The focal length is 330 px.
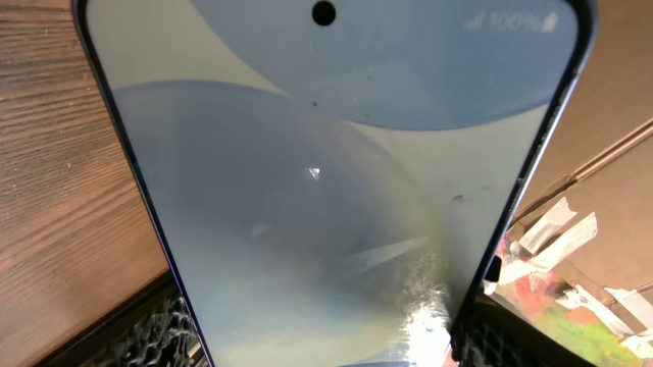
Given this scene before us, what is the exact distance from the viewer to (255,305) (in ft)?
0.277

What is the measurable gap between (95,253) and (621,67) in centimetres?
90.4

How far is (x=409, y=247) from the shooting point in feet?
0.241

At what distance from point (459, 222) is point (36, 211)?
0.647 ft

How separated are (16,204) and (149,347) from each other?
133 millimetres

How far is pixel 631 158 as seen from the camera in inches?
28.04

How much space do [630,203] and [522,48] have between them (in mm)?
962

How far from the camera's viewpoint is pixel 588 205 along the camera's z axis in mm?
792

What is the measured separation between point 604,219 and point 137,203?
3.203ft

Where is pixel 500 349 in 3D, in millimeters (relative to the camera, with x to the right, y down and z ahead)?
(36, 35, 69)

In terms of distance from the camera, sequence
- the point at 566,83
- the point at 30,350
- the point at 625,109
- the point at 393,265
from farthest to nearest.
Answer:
the point at 625,109
the point at 30,350
the point at 393,265
the point at 566,83

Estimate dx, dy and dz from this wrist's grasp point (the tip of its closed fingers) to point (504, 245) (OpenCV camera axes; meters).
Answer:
(0.505, 0.140, 0.845)

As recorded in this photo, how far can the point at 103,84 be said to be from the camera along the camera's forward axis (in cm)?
5.6

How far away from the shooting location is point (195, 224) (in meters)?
0.071

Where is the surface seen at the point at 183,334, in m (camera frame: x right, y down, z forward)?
(-0.039, 0.040, 0.088)

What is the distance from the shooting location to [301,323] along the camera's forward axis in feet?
0.291

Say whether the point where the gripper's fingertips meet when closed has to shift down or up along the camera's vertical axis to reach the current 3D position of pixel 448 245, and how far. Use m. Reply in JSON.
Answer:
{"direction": "up", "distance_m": 0.020}

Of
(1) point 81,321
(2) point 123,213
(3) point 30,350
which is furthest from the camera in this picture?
(1) point 81,321

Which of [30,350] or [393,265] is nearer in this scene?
[393,265]

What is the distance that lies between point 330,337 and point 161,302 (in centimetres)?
4.5

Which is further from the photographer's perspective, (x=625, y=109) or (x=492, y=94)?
(x=625, y=109)

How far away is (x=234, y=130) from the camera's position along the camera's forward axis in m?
0.060

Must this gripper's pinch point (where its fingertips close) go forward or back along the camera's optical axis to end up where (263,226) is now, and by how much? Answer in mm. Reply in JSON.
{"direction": "back", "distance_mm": 24}

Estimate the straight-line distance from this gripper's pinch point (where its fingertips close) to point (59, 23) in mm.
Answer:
128

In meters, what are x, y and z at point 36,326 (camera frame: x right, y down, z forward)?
(-0.212, 0.104, 0.239)

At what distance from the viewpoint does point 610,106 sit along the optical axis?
2.261 feet

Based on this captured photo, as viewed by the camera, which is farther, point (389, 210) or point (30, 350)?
point (30, 350)
